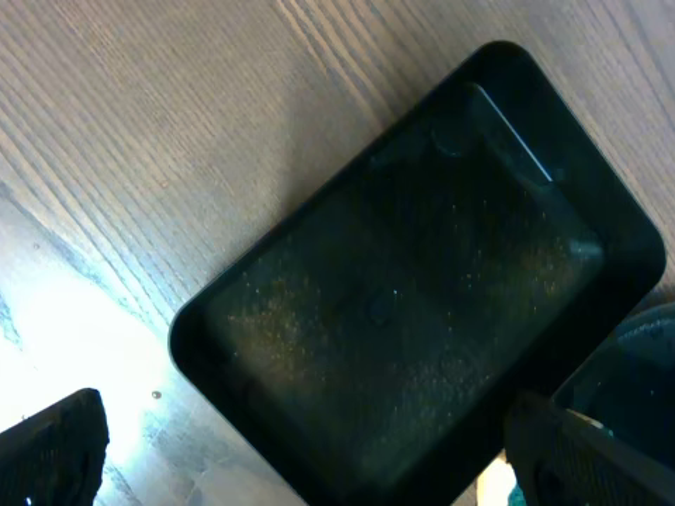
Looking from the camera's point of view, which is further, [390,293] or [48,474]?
[390,293]

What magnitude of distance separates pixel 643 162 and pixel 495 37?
5.80 inches

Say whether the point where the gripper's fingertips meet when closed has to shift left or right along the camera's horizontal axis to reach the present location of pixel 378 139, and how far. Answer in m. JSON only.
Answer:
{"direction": "right", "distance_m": 0.032}

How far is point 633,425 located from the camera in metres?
0.34

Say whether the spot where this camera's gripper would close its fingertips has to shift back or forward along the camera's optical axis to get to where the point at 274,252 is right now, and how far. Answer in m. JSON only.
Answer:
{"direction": "forward", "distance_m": 0.185}

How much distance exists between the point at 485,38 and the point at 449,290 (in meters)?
0.17

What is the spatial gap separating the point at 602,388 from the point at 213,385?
273mm

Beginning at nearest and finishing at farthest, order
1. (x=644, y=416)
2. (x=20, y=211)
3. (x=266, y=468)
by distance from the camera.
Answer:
(x=20, y=211), (x=266, y=468), (x=644, y=416)

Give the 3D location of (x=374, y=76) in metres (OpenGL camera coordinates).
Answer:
(0.024, 0.115, -0.300)

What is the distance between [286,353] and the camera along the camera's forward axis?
0.28 meters

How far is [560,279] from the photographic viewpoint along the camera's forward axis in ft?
1.08

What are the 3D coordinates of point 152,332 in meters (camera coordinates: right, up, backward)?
(-0.109, -0.047, -0.262)

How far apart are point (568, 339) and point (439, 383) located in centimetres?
9.3

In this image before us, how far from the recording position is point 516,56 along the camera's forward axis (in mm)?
283

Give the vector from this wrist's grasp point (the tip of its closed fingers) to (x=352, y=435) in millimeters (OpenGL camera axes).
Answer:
(16, -82, -197)

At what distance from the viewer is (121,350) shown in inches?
10.13

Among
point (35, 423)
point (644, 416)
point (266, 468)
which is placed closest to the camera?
point (35, 423)

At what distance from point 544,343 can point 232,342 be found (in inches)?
8.34

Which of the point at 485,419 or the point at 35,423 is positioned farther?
the point at 485,419

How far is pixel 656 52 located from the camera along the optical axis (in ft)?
1.18

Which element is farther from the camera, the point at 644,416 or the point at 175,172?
the point at 644,416

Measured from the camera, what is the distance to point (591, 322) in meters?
0.32

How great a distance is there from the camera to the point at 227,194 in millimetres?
274

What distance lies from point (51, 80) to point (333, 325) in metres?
0.22

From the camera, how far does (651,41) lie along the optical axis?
358 mm

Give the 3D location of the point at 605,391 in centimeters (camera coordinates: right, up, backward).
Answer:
(19.1, -9.9, -33.8)

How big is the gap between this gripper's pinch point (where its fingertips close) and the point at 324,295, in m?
0.19
